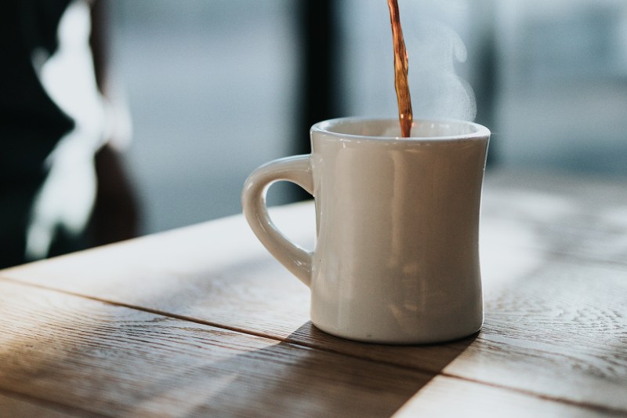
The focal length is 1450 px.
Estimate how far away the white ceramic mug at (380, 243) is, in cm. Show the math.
Endpoints: (243, 214), (480, 214)
Actual size: about 10.4 cm
Size in pixels = 480 - 243 = 237 px
Distance = focal length * actual size / size in pixels = 1450 * 10.4 / 237 = 63.6 cm
